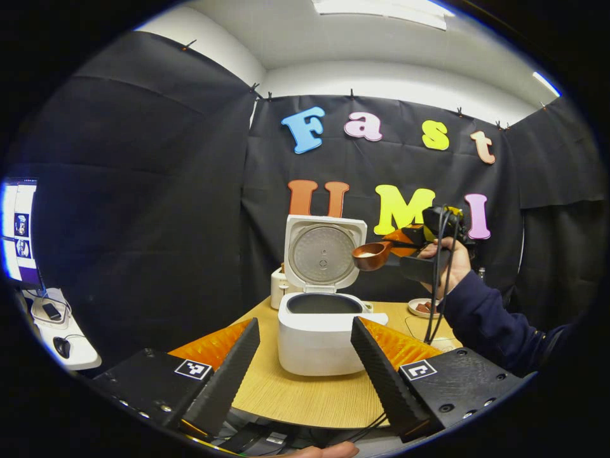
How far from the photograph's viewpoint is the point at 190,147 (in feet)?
2.323

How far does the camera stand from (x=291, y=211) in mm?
1038

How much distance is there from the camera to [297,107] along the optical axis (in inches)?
41.98

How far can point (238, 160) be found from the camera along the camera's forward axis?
98.3 cm

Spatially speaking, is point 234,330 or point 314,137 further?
point 314,137

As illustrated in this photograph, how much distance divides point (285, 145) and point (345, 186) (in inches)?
17.36

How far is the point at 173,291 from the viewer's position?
676mm

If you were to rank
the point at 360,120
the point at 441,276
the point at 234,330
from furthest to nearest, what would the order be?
the point at 360,120 → the point at 441,276 → the point at 234,330

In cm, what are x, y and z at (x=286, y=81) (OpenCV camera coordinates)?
(-15.0, -124.8, 112.0)

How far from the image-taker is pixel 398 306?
739mm

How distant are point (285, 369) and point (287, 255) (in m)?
0.343

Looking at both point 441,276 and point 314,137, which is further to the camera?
point 314,137

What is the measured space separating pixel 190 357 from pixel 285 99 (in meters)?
1.455

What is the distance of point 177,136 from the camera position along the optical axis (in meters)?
0.634

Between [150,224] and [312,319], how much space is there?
2.230 feet

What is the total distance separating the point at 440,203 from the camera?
2.965 feet

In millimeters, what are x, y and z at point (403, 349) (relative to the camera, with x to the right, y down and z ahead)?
(55, 77, 85)

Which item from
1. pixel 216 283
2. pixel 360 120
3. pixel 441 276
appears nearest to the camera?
pixel 441 276

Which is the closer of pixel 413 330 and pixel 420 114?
pixel 413 330

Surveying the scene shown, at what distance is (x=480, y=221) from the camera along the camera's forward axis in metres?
0.796

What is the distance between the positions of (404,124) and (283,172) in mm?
806

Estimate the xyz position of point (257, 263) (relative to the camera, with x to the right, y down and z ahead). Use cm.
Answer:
(-25.0, 20.2, 103.2)

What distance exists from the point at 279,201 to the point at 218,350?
0.987 meters
